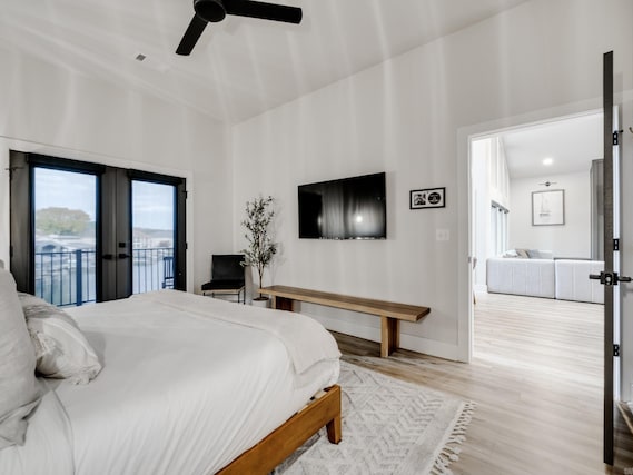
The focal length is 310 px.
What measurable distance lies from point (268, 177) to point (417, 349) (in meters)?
3.07

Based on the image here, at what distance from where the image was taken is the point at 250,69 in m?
3.48

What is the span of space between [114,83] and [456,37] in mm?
3869

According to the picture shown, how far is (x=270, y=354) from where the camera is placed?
1.41 meters

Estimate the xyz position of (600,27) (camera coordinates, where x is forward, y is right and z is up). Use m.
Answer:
(2.38, 2.10, 1.56)

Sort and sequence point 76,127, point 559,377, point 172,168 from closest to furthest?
point 559,377 → point 76,127 → point 172,168

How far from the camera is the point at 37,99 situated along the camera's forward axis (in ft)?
10.2

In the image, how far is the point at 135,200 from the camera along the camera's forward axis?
3.94m

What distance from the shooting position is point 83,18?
8.38 ft

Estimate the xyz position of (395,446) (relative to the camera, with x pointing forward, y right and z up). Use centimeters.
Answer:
(174, 44, -117)

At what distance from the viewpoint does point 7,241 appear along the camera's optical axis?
290cm

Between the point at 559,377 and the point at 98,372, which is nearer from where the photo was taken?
the point at 98,372

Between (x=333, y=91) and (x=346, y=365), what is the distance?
10.4ft

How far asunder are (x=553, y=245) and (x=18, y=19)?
37.3 feet

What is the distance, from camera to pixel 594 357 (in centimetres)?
302

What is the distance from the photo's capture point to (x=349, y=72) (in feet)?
11.9

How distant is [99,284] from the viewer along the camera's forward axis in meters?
3.57

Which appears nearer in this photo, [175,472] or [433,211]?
[175,472]

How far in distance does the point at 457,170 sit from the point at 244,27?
7.77ft

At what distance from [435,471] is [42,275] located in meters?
4.02

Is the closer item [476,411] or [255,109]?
[476,411]

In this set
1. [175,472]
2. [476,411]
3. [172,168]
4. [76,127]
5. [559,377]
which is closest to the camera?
[175,472]

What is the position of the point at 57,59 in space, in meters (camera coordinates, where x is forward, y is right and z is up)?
(3.13, -2.76, 1.89)
